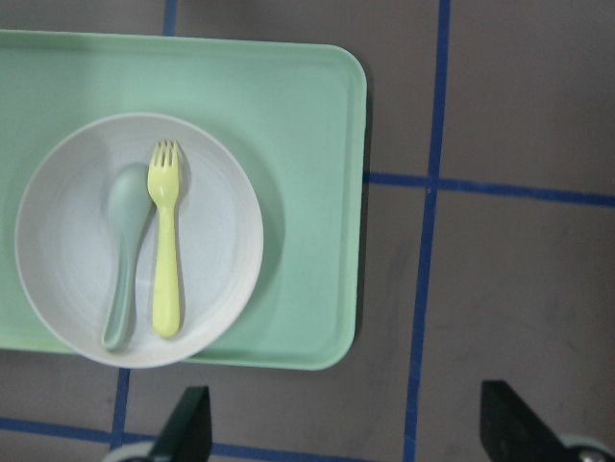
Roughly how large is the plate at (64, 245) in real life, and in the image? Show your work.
Actual size ≈ 19.9 cm
Edges: (139, 113), (139, 367)
Apparent size = 367 - 113 = 254 px
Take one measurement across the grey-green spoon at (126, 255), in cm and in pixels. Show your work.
Actual size ≈ 14.9 cm
Edges: (120, 346), (133, 164)
Apparent size = √((133 - 120)² + (346 - 164)²) = 182 px
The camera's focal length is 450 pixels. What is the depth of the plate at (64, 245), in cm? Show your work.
Distance from the camera = focal length · actual size / apparent size = 450 · 19.9 / 254 = 35.3 cm
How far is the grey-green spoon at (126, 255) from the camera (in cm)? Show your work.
Distance from the camera = focal length · actual size / apparent size = 450 · 14.9 / 182 = 36.8 cm
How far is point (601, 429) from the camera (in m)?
0.359
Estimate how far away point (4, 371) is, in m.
0.363
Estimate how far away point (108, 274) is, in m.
0.366
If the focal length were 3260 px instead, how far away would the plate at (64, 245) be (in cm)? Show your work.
Distance from the camera = focal length · actual size / apparent size = 3260 · 19.9 / 254 = 255.4 cm
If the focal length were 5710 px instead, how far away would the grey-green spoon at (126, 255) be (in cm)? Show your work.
Distance from the camera = focal length · actual size / apparent size = 5710 · 14.9 / 182 = 467.5 cm
